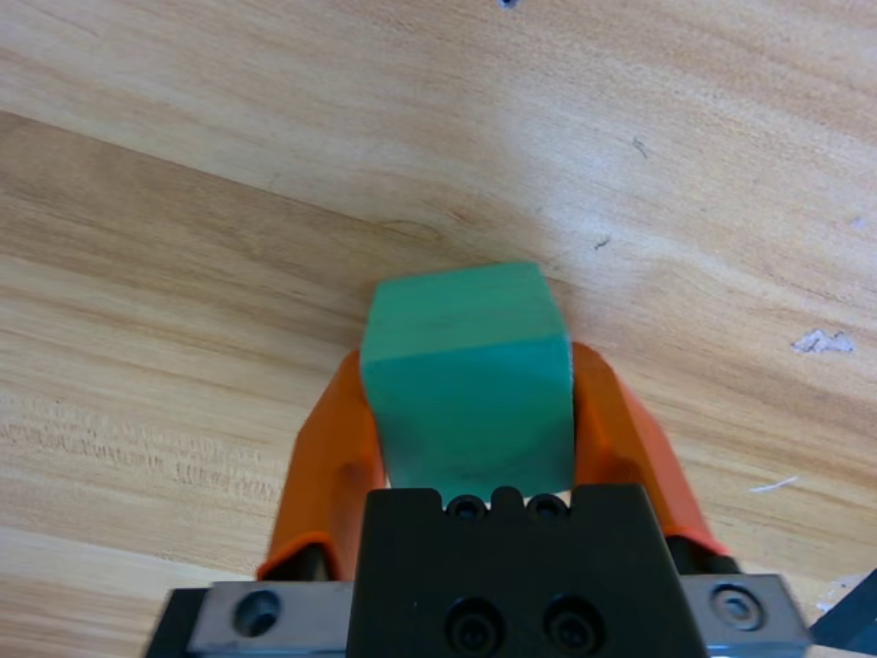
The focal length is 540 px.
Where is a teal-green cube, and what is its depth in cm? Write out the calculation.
Pixel: (467, 357)
Edges: (367, 394), (570, 374)
Size in pixels = √((570 - 367)² + (394 - 374)²) = 204 px
Physical size ≈ 4.1 cm
Distance from the camera = focal length · physical size / size in pixels = 540 · 4.1 / 204 = 10.9 cm
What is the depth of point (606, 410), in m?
0.107
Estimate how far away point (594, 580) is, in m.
0.066
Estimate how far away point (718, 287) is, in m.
0.139
